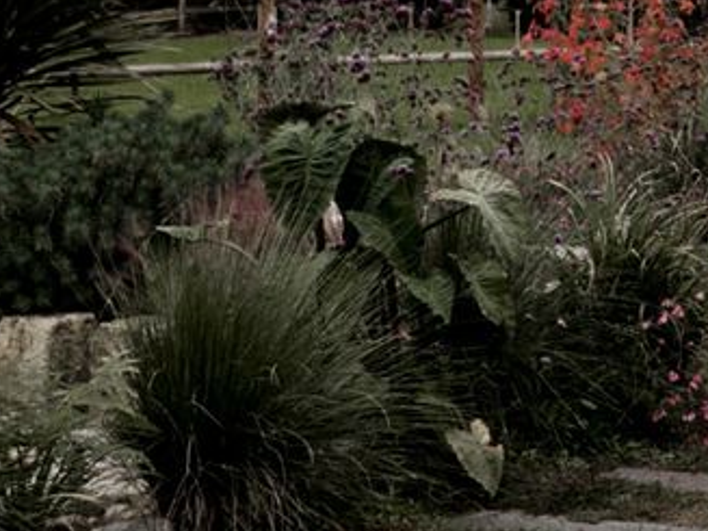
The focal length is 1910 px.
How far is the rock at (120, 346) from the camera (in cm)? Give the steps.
Endpoints: (142, 317), (94, 369)
Real size ≈ 24.5 cm
Size in pixels = √((142 − 94)² + (369 − 317)²) = 71 px
Distance from the camera = focal length × real size ÷ size in pixels = 1910 × 24.5 ÷ 71 = 659.1 cm
